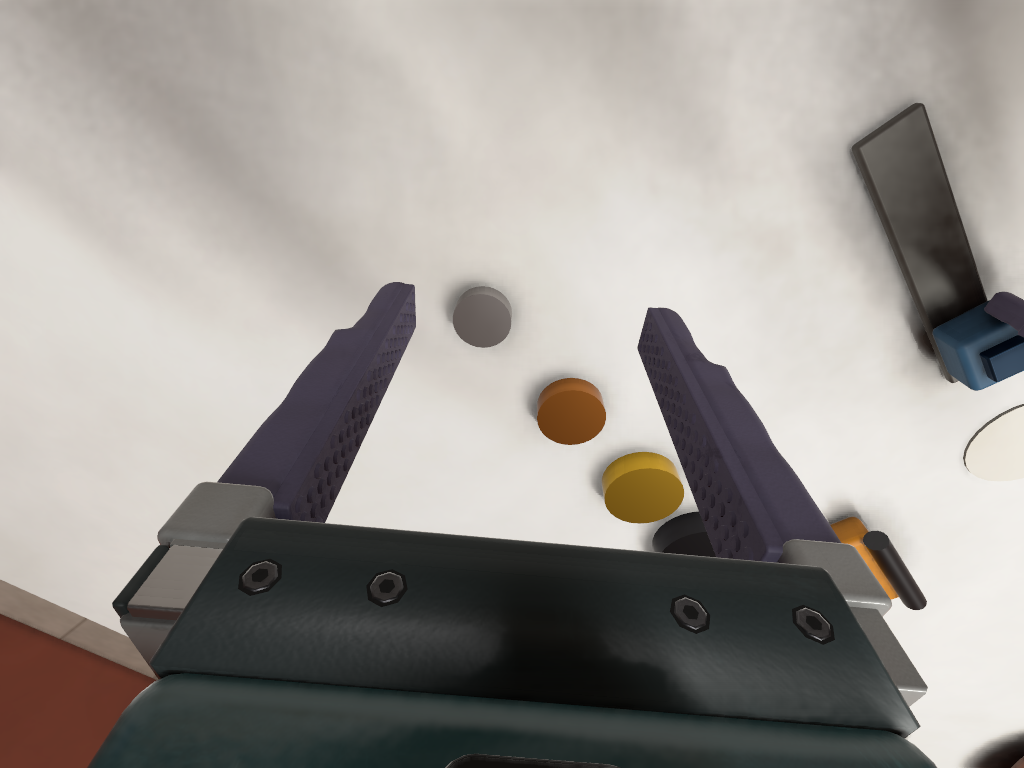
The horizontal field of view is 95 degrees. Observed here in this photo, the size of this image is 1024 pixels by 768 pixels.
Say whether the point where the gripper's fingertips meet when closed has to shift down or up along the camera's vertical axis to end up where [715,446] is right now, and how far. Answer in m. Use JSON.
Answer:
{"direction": "down", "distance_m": 0.038}

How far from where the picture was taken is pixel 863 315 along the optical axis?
41.2cm

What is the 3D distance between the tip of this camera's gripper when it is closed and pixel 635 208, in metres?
0.252

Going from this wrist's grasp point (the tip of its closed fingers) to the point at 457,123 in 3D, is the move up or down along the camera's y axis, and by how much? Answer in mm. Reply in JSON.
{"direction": "up", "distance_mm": 168}

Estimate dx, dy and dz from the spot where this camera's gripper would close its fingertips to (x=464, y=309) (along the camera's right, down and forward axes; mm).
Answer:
(-48, -41, 238)

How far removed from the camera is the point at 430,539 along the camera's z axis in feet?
0.204

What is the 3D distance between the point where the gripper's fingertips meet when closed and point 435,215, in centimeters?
25.1

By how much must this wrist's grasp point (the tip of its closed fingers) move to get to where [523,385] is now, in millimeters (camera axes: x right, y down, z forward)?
(5, 25, 301)

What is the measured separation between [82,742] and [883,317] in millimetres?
3481

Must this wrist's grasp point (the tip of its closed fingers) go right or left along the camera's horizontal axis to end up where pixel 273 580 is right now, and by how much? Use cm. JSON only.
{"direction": "left", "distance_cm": 3.5}

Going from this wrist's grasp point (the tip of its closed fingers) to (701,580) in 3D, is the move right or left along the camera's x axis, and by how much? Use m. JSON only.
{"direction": "right", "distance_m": 0.018}

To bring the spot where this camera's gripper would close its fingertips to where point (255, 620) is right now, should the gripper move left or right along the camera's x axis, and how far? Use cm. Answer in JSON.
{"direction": "left", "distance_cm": 3.5}

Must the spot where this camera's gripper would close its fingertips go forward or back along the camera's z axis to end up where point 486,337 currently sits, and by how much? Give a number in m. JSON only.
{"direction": "forward", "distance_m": 0.252}

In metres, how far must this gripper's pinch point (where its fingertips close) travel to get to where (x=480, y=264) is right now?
0.249

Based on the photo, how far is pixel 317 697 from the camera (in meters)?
0.046

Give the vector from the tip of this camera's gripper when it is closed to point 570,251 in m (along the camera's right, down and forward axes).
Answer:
(0.043, -0.088, 0.225)

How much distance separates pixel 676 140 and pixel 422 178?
7.63 inches

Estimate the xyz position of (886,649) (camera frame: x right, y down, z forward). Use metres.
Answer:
(0.053, 0.038, 0.066)

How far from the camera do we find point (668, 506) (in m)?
0.516

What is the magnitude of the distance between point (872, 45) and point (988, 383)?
28.8cm
